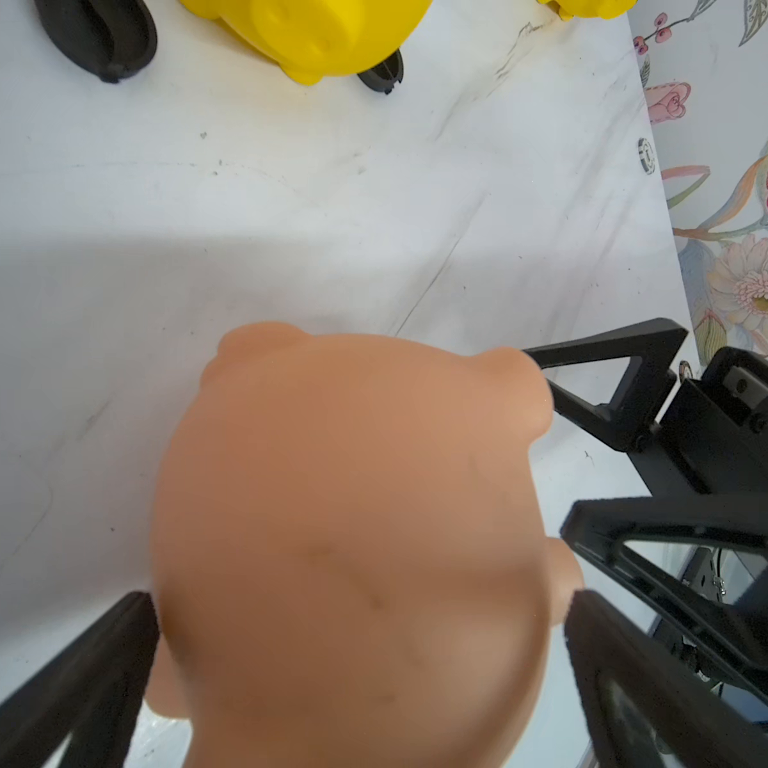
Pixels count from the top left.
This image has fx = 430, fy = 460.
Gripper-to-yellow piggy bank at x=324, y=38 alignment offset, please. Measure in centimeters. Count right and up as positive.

[-1.3, +11.7]

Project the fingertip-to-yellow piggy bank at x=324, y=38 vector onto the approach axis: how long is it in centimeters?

11.2

